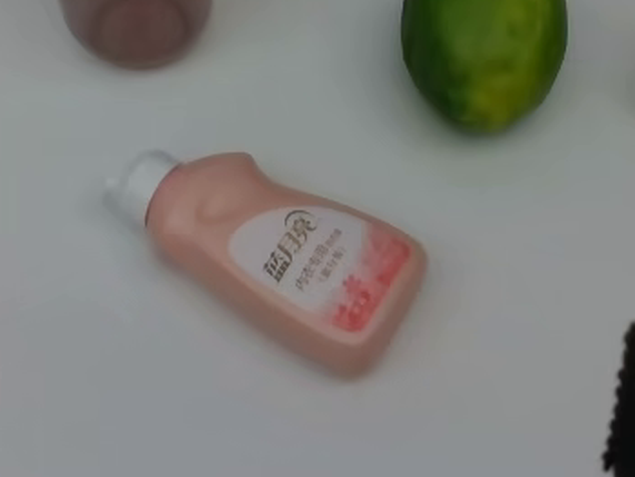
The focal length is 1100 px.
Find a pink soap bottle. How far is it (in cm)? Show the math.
Position in the image: (311, 269)
Edges: (120, 177), (401, 318)
Span in the image = √((401 - 120)² + (318 - 177)²) = 314 px
Actual span ≈ 11.2 cm
Distance from the camera = focal length · actual span / span in the image = 1100 · 11.2 / 314 = 39.2 cm
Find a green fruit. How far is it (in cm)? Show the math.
Position in the image: (483, 11)
Edges: (401, 31), (566, 31)
Span in the image = 566 - 401 = 165 px
Actual span ≈ 6.2 cm
Distance from the camera = focal length · actual span / span in the image = 1100 · 6.2 / 165 = 41.3 cm
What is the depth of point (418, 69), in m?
0.435
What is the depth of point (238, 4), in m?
0.489
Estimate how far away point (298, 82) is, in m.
0.463
